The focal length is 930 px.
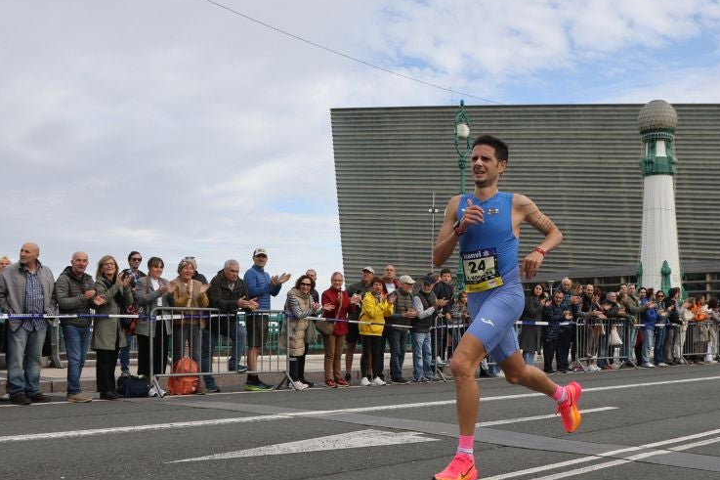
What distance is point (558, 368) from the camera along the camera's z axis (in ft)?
65.9

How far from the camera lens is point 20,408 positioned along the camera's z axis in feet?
35.4

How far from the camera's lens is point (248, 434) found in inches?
307

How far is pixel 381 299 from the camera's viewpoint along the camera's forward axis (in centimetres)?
1634

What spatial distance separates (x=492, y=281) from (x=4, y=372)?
1362 cm

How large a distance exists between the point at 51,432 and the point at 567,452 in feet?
14.0

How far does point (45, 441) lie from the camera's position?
24.1 feet

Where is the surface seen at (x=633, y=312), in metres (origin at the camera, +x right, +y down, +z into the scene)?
(6.66, 1.75, 22.20)

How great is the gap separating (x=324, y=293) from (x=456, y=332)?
3882 millimetres

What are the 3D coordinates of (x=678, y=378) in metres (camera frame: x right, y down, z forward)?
(5.65, 2.46, 16.05)

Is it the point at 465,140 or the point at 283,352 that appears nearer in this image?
the point at 283,352

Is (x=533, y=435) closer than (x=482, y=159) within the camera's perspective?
No

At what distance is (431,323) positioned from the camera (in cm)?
1701

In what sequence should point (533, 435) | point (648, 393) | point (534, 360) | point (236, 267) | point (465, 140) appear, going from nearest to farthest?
point (533, 435)
point (648, 393)
point (236, 267)
point (534, 360)
point (465, 140)

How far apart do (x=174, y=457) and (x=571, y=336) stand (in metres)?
14.8

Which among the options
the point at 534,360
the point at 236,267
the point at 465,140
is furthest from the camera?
the point at 465,140

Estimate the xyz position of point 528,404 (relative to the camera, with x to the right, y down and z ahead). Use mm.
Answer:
(1956, 1911, 10645)

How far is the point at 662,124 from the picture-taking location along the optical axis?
54.8 m

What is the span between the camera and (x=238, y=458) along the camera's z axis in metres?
6.50

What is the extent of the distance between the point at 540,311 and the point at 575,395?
1276 cm

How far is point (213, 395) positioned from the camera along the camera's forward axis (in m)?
12.6

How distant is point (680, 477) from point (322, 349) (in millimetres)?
10420

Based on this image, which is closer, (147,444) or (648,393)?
(147,444)
